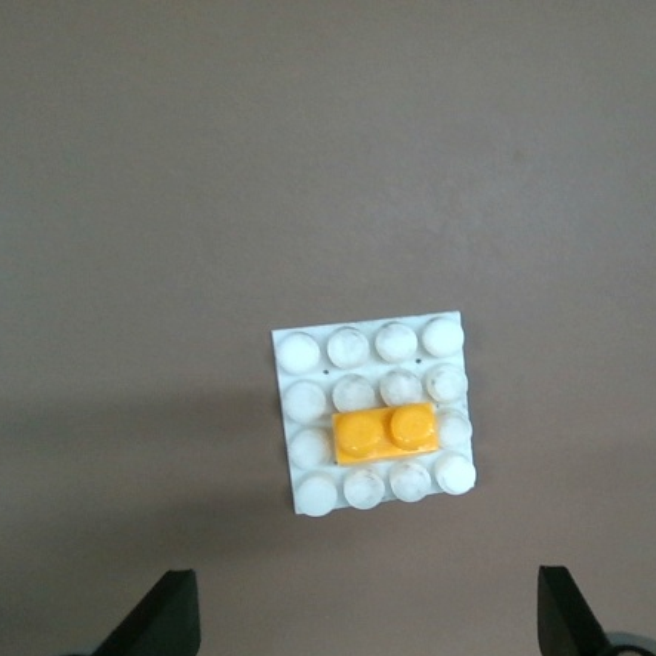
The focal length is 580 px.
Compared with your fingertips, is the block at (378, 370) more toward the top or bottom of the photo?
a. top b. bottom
a.
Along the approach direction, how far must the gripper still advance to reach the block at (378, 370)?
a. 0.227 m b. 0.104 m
a.
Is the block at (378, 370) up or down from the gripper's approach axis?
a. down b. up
b.
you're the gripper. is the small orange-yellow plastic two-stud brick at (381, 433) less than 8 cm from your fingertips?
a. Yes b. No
b.
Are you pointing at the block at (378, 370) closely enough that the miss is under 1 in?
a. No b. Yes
a.
